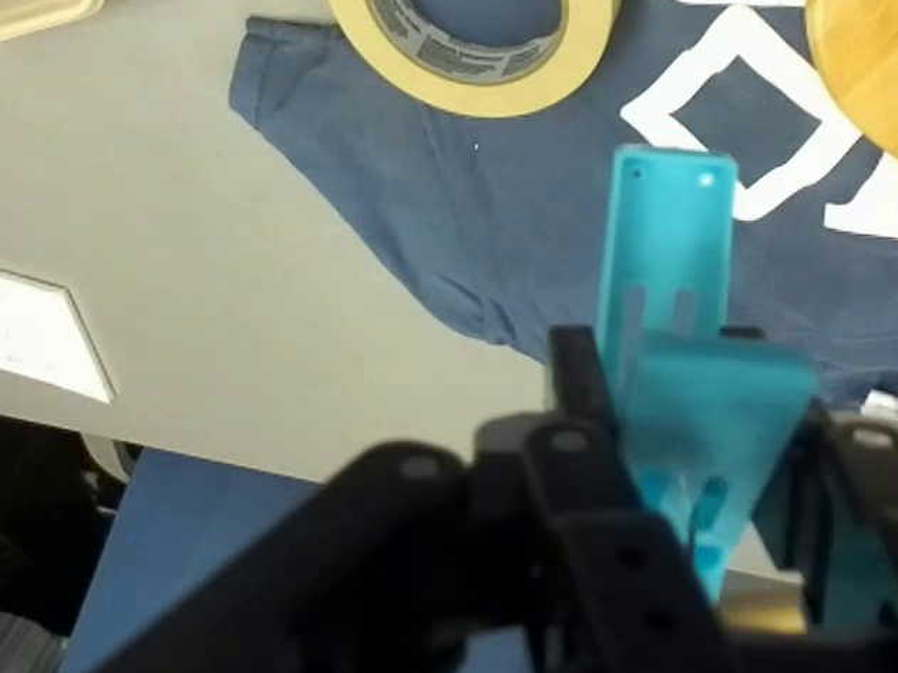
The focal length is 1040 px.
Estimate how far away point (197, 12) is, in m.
0.49
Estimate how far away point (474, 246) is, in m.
0.53
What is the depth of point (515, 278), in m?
0.54
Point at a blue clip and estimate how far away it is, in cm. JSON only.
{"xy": [712, 391], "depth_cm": 14.2}
